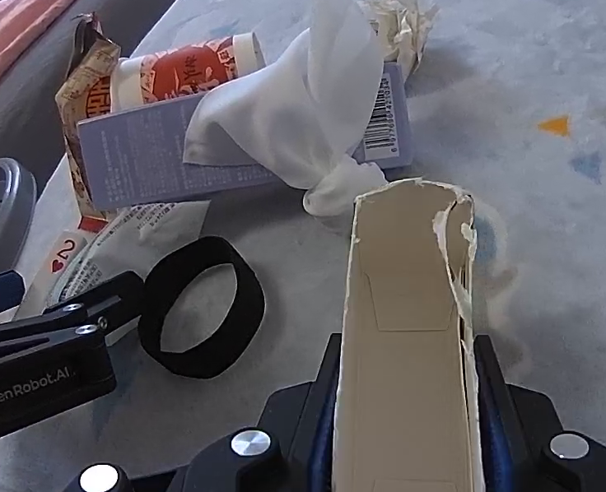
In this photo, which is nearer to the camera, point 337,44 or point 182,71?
point 337,44

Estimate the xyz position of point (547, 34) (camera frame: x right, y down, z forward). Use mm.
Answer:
(136, -123, 248)

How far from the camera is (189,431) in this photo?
17.9 cm

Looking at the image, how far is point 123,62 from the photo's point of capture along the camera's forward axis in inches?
10.05

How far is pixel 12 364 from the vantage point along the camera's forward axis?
0.403 feet

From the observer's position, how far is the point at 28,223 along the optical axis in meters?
0.33

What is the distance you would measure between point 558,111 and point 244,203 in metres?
0.16

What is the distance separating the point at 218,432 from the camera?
0.17 m

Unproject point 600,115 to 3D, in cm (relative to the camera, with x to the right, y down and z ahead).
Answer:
(13.3, -6.0, 19.5)

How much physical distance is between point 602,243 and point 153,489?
0.16 meters

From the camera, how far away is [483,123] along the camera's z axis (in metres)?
0.22

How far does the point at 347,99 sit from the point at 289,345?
0.308ft

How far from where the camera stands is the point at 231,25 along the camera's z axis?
1.364 ft

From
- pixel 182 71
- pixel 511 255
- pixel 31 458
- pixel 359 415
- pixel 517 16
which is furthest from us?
pixel 517 16

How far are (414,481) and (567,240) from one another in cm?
12.6

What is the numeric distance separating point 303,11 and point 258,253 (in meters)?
0.25

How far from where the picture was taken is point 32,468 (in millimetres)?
196

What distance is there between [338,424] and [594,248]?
12.6 cm

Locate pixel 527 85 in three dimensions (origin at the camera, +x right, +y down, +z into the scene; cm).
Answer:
(11.0, -8.1, 22.6)

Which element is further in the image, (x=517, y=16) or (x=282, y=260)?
(x=517, y=16)

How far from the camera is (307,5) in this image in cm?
38.5

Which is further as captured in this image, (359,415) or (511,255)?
(511,255)

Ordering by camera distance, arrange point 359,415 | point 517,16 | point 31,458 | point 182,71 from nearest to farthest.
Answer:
point 359,415, point 31,458, point 182,71, point 517,16
